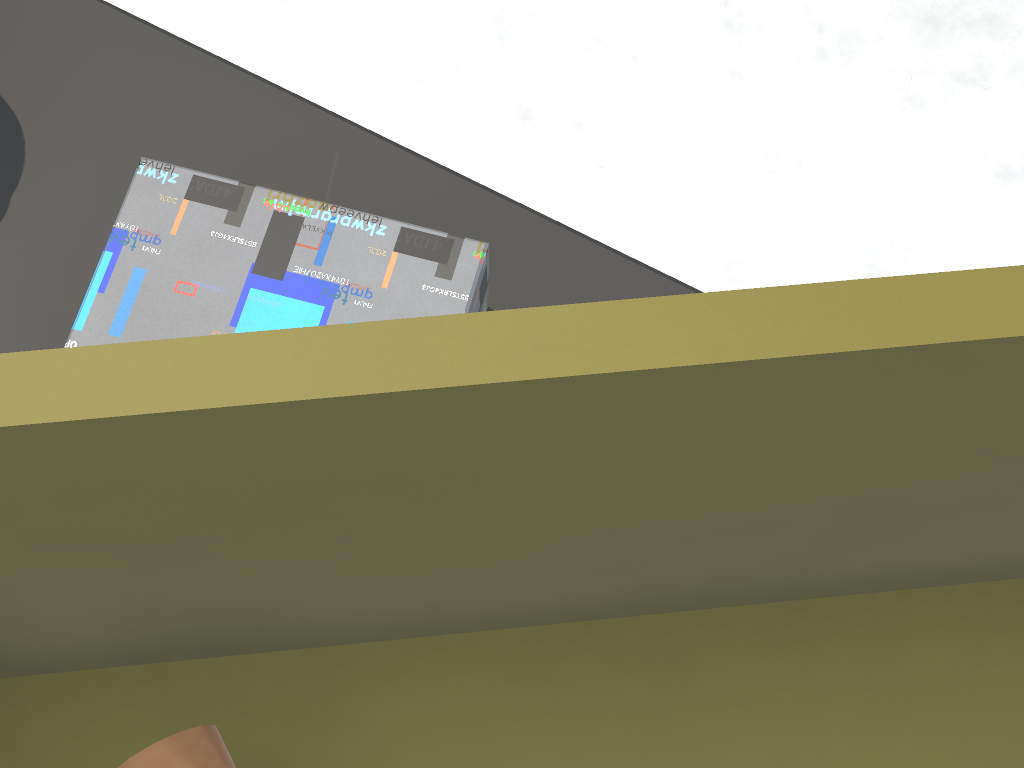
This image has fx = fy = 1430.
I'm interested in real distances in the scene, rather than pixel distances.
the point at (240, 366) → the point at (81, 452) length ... 1.0 inches.
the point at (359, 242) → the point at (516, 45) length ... 42.2 inches.
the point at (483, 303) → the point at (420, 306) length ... 1.2 inches.
